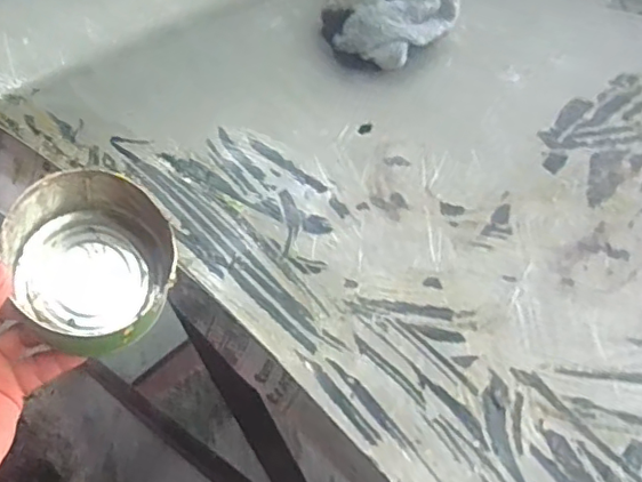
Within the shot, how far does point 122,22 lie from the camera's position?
2.260 feet

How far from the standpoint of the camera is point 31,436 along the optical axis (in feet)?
4.387

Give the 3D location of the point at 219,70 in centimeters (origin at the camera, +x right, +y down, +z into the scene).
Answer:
(-10.9, -18.3, 68.2)

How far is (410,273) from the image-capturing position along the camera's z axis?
1.934 ft

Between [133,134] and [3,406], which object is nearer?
[3,406]

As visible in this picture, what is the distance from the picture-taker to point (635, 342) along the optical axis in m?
0.601

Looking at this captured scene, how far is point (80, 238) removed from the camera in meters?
0.409

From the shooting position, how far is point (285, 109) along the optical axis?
2.182 ft

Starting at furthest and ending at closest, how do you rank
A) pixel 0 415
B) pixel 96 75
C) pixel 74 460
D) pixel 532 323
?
1. pixel 74 460
2. pixel 96 75
3. pixel 532 323
4. pixel 0 415

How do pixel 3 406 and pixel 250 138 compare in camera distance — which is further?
pixel 250 138

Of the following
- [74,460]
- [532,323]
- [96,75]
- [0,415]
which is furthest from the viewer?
[74,460]

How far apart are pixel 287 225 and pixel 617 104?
38.5 cm

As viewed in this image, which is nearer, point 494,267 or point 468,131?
point 494,267

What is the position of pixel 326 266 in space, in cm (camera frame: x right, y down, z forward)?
(0.1, 2.2, 57.9)

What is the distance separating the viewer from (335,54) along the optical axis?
0.718 meters

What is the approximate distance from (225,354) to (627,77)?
20.57 inches

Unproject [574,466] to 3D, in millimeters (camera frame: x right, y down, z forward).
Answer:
(181, 167, 534)

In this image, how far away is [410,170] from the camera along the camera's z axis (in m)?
0.645

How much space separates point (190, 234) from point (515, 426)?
30.1cm

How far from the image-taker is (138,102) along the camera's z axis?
640 millimetres

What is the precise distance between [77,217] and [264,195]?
0.730 feet

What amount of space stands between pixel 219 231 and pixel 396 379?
0.194 metres

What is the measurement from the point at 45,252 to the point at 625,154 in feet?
1.863
